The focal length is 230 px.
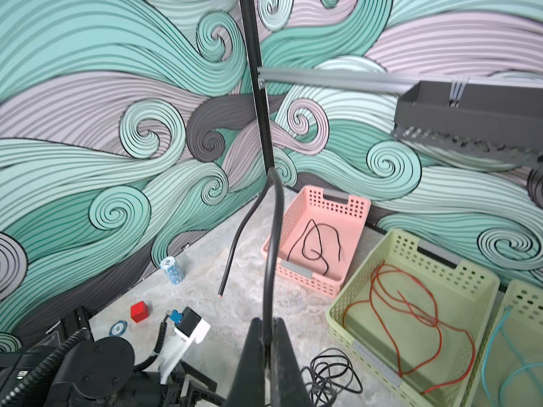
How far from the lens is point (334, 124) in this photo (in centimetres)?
66.4

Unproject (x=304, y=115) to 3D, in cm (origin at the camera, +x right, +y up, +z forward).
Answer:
(10.4, 26.0, 72.3)

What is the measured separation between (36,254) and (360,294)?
752 mm

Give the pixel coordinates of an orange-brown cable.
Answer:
(405, 304)

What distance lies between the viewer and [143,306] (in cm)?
56.1

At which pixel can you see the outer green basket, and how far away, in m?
[531,299], 0.440 m

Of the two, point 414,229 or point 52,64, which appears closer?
point 52,64

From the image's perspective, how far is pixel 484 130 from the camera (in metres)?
0.317

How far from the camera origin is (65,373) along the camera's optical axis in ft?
0.759

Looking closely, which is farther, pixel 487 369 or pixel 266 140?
pixel 266 140

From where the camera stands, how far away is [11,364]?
0.258 meters

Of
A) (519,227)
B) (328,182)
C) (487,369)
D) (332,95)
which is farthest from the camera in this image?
(328,182)

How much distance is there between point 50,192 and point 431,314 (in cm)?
86.0

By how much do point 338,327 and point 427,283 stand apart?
278 mm

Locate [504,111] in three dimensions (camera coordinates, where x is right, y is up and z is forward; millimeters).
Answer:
(382, 143, 380)

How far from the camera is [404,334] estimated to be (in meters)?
0.474

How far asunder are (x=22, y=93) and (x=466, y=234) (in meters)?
0.978

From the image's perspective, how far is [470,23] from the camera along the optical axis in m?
0.384

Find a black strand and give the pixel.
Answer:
[274,247]

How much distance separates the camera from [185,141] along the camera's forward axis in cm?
66.9
